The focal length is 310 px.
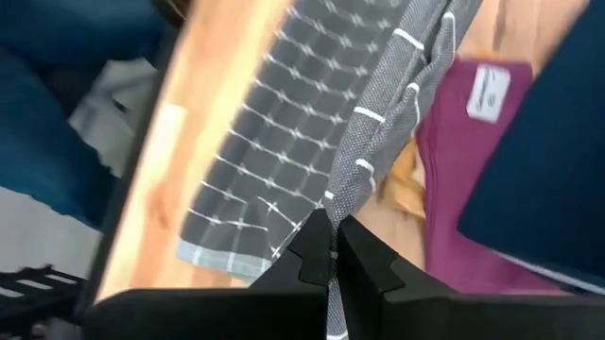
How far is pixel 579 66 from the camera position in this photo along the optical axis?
12.22 inches

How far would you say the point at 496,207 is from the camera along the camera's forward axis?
0.937 feet

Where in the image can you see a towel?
(255, 179)

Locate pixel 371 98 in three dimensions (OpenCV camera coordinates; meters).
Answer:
(0.023, -0.024, 0.102)

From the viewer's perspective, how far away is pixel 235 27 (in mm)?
373

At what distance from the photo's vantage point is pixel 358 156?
0.333 feet

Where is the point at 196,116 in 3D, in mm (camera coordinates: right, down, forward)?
(-125, -65, 358)

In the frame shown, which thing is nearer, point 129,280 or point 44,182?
point 129,280

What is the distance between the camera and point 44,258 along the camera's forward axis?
118.0 cm

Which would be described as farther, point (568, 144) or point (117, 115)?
point (117, 115)

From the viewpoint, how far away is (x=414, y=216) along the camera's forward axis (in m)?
0.300

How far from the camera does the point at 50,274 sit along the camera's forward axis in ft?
1.585

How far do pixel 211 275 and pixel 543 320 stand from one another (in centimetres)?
32.8

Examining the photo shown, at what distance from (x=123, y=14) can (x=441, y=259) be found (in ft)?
2.583

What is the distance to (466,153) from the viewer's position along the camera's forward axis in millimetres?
298

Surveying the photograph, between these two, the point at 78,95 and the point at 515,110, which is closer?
the point at 515,110

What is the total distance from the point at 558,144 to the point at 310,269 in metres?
0.342

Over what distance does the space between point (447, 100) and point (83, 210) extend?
776mm
